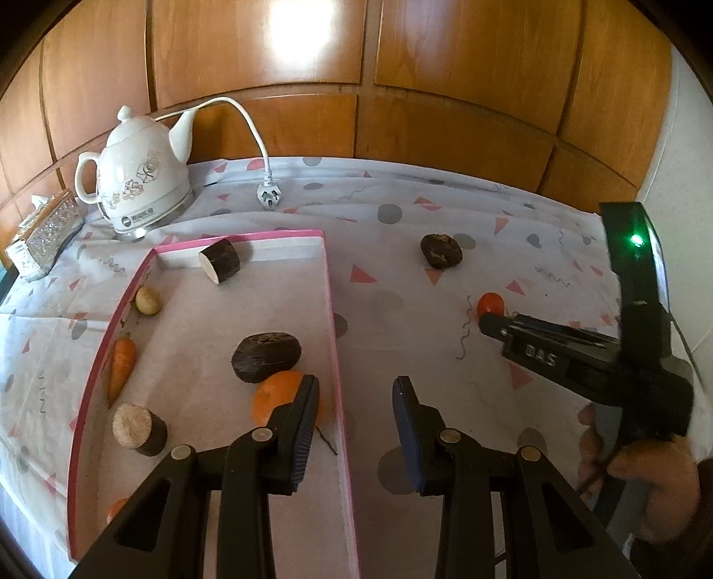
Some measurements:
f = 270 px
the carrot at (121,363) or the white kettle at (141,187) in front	carrot
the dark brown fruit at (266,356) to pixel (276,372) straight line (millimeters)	11
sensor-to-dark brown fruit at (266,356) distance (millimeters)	151
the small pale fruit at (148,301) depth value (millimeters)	190
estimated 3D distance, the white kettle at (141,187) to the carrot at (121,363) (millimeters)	246
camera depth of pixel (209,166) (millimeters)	374
